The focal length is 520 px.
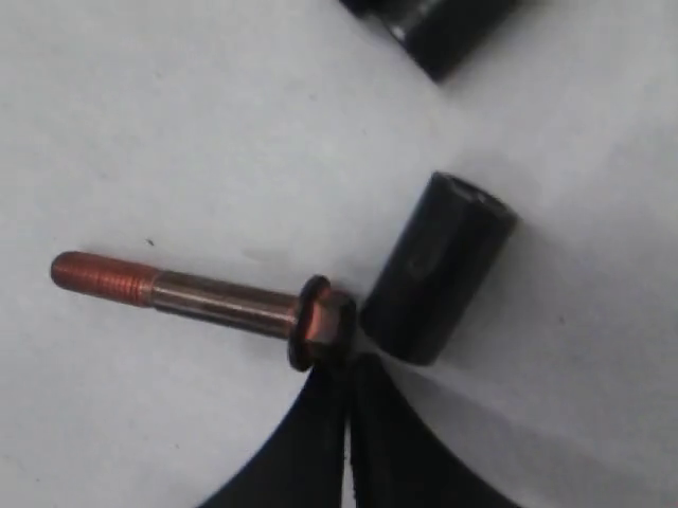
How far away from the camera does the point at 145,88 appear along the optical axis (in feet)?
0.41

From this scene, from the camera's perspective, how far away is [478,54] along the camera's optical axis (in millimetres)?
108

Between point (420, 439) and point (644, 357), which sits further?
point (644, 357)

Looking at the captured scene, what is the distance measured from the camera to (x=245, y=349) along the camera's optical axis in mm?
133

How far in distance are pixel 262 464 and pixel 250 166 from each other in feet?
0.23

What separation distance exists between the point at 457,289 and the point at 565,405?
0.138ft

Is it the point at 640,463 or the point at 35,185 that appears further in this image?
the point at 35,185

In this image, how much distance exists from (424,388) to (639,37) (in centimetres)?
8.7

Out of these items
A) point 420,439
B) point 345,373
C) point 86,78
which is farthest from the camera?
point 86,78

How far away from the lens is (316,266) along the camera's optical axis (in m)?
0.12

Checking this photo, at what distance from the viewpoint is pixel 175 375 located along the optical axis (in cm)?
13.9

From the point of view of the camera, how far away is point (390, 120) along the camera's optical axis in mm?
114

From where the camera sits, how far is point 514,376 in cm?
11.9

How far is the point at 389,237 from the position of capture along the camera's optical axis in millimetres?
119

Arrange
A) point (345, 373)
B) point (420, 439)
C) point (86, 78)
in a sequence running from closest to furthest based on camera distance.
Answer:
point (420, 439), point (345, 373), point (86, 78)

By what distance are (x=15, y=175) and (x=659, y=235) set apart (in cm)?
15.5

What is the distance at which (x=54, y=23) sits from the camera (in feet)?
0.42

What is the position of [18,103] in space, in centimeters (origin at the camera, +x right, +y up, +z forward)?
(-8.3, 3.2, 13.4)

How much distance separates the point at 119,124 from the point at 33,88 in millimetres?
25

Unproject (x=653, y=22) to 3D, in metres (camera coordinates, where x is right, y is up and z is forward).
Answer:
(0.059, 0.040, 0.100)

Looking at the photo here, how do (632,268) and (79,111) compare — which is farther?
(79,111)

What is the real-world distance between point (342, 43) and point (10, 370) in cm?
13.1

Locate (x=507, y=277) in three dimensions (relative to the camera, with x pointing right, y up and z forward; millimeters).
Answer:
(36, -11, 115)
